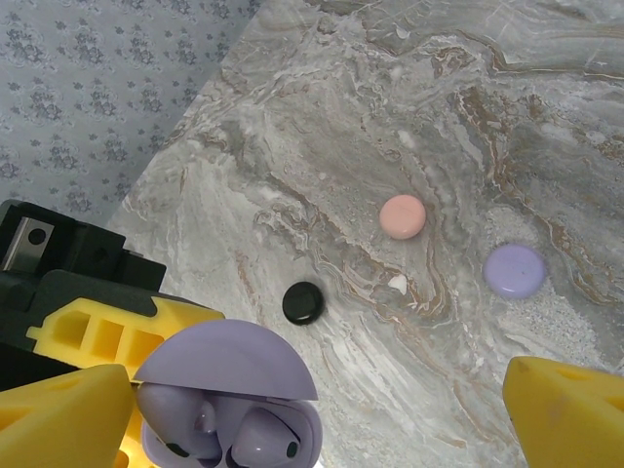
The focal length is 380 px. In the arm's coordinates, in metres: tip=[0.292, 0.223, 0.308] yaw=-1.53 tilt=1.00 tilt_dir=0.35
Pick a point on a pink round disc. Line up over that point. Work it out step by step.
Pink round disc: at (402, 216)
Spot straight below the gripper: (317, 378)
Gap right in the picture ≈ -0.025 m (measured parallel to the ground, though from here the point appears right of the landing spot)
Gap up in the picture ≈ 0.191 m
Picture right, in the arm's axes = (cos(yaw), sin(yaw)) = (cos(-1.53), sin(-1.53)) = (0.041, -0.999)
Picture up, in the arm's axes = (-sin(yaw), cos(yaw)) = (0.999, 0.041)
Move = gap right × picture right + gap up × picture up = -0.025 × (0.041, -0.999) + 0.191 × (0.999, 0.041) = (0.190, 0.033) m
Target = tip + move = (0.292, 0.223) + (0.190, 0.033) = (0.482, 0.256) m
Distance to move = √(0.190² + 0.033²) = 0.193 m
Lined up before the move (within 0.02 m)? 0.193 ≥ 0.02, so no
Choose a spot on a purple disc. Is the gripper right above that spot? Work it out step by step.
Purple disc: at (514, 270)
Spot straight below the gripper: (317, 378)
Gap right in the picture ≈ 0.065 m
Gap up in the picture ≈ 0.112 m
Picture right, in the arm's axes = (cos(yaw), sin(yaw)) = (cos(-1.53), sin(-1.53)) = (0.041, -0.999)
Picture up, in the arm's axes = (-sin(yaw), cos(yaw)) = (0.999, 0.041)
Move = gap right × picture right + gap up × picture up = 0.065 × (0.041, -0.999) + 0.112 × (0.999, 0.041) = (0.115, -0.060) m
Target = tip + move = (0.292, 0.223) + (0.115, -0.060) = (0.407, 0.163) m
Distance to move = √(0.115² + (-0.060)²) = 0.130 m
Lined up (within 0.02 m)? 0.130 ≥ 0.02, so no
